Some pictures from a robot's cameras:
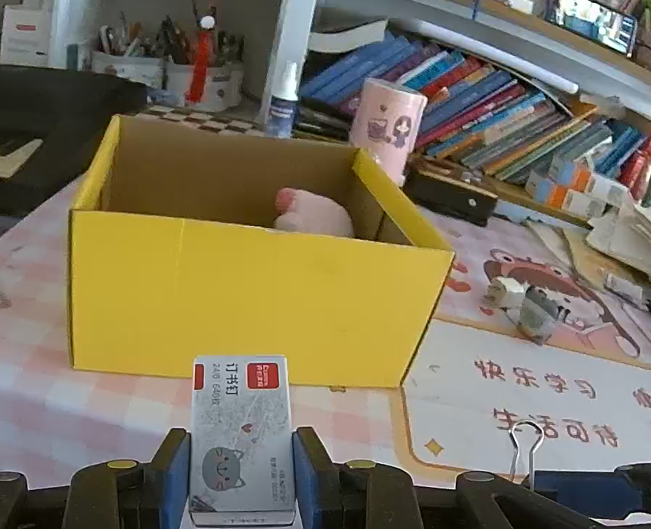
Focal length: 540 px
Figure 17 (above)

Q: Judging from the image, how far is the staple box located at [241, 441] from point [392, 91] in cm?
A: 60.2 centimeters
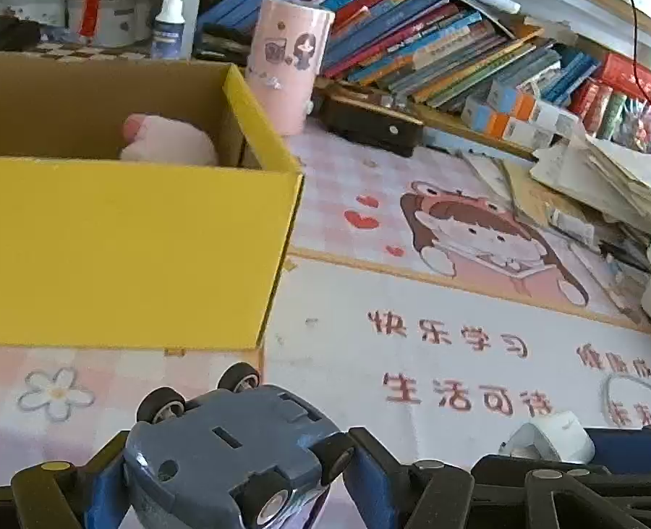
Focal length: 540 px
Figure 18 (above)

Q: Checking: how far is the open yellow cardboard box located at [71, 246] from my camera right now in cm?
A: 24.0 centimeters
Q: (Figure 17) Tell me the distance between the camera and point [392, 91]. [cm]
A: 66.3 centimeters
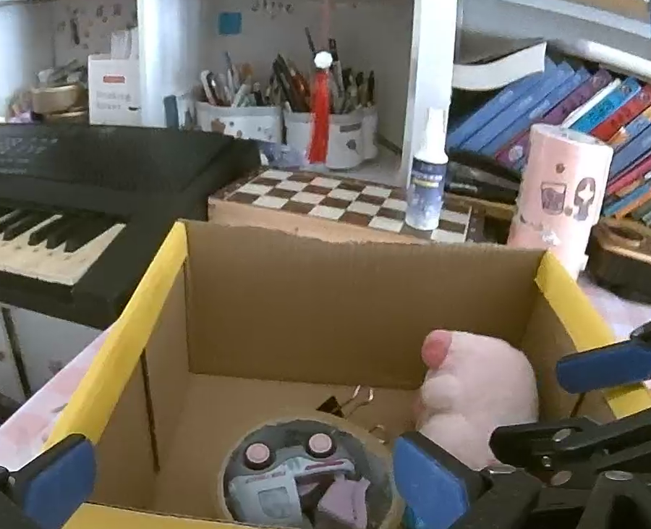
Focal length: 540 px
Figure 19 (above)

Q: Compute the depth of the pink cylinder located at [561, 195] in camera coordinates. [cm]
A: 47.8 centimeters
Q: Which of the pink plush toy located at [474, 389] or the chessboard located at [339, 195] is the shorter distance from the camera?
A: The pink plush toy
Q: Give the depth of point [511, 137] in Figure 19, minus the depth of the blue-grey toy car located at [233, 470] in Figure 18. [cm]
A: 55.0 centimeters
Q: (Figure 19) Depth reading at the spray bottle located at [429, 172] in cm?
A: 49.7 centimeters
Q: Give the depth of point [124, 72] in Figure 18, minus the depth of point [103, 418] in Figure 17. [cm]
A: 9.1 centimeters
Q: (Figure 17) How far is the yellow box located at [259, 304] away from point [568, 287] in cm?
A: 51.2 centimeters
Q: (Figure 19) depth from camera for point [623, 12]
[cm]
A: 50.5 centimeters
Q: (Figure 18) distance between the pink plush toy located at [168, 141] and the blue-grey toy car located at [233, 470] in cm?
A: 30.2 centimeters
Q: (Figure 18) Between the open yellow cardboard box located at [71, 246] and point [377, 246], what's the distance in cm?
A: 28.8 centimeters
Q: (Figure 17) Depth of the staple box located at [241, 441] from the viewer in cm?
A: 13.4 centimeters
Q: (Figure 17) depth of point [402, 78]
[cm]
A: 84.5 centimeters
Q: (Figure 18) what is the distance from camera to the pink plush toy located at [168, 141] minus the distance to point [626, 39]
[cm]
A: -51.0 centimeters
